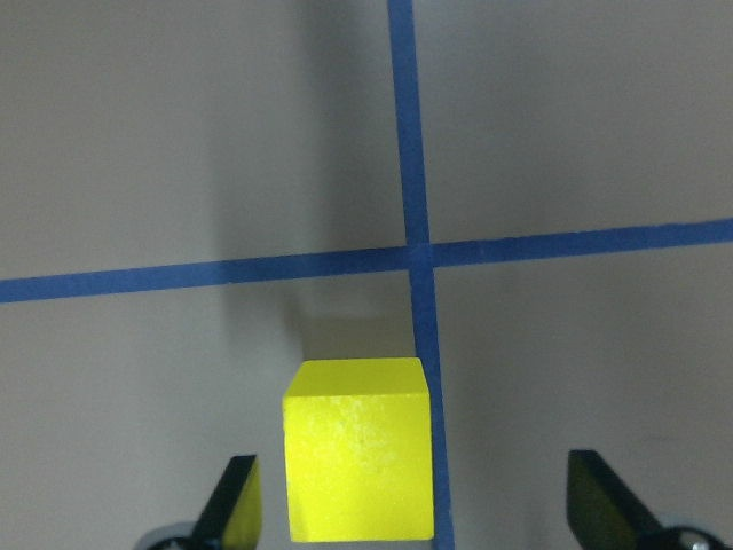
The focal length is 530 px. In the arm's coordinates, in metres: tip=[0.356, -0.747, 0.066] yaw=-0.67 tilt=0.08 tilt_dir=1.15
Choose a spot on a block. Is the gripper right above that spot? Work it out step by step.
Block: at (355, 413)
Spot straight below the gripper: (408, 446)
Offset right in the image ~ -0.018 m
Offset up in the image ~ 0.011 m
Image right, in the arm's axes = (cos(yaw), sin(yaw)) = (cos(-0.67), sin(-0.67)) = (0.784, -0.621)
Image up, in the arm's axes = (-sin(yaw), cos(yaw)) = (0.621, 0.784)
Move = offset right * image right + offset up * image up = -0.018 * (0.784, -0.621) + 0.011 * (0.621, 0.784) = (-0.007, 0.020) m
Goal = tip + move = (0.356, -0.747) + (-0.007, 0.020) = (0.349, -0.727) m
Distance to move = sqrt((-0.007)**2 + 0.020**2) = 0.021 m
Lined up (within 0.02 m)? 0.021 >= 0.02, so no
